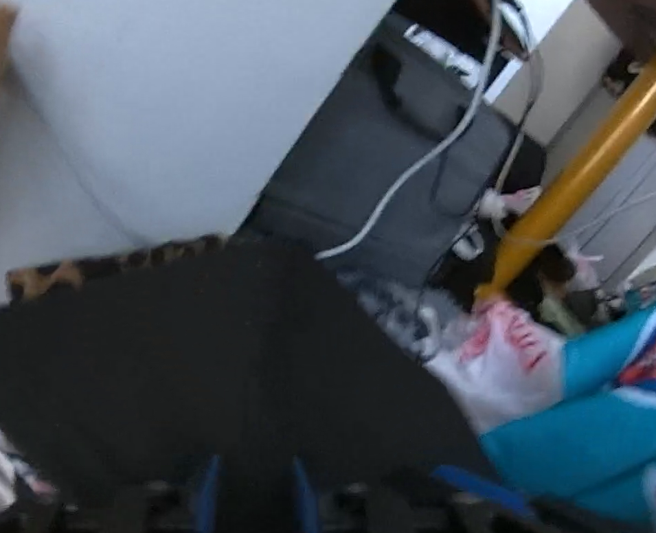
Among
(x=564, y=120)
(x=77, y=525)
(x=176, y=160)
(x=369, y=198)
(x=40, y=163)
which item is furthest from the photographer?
(x=564, y=120)

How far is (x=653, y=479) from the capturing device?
0.751ft

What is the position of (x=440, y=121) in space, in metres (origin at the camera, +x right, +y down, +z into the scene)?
(0.146, -0.188, 0.627)

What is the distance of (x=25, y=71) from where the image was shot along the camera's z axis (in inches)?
7.61

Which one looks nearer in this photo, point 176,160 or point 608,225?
point 176,160

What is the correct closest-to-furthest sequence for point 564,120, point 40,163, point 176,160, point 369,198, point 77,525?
1. point 77,525
2. point 40,163
3. point 176,160
4. point 369,198
5. point 564,120

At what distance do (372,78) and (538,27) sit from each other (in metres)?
1.467

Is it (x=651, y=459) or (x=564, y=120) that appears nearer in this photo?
(x=651, y=459)

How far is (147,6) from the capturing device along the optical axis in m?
0.213

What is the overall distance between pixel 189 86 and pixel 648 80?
91.8 cm

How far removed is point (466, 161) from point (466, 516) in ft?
2.133

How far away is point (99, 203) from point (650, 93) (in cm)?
94.4

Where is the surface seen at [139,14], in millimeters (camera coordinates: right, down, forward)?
(-85, -125, 213)

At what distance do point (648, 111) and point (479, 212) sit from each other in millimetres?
403

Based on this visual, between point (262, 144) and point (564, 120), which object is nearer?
point (262, 144)

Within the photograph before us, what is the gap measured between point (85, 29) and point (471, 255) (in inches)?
26.37

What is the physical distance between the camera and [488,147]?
2.275ft

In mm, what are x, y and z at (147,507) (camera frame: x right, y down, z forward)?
(-32, 43, 81)

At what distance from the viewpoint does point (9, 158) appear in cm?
21.4

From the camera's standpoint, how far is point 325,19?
285 millimetres

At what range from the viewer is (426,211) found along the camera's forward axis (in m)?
0.690

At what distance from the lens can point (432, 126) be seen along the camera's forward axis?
2.044 ft

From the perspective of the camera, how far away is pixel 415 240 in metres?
0.708
